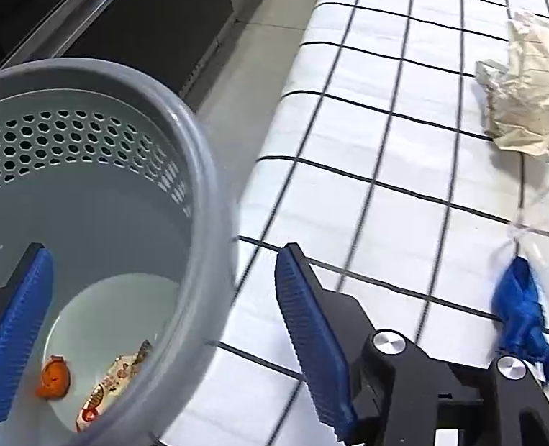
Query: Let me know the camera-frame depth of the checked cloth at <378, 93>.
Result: The checked cloth at <378, 93> sits about 23.6cm away.
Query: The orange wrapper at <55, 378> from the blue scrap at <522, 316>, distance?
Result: I'd say 39.3cm.
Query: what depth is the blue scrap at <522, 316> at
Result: I'd estimate 14.8cm.
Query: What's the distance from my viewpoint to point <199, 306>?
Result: The depth is 16.1cm.
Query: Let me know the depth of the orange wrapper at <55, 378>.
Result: Roughly 37.5cm.
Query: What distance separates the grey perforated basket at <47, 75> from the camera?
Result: I'd say 24.2cm.
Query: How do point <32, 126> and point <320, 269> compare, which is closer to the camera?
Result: Closer: point <320, 269>
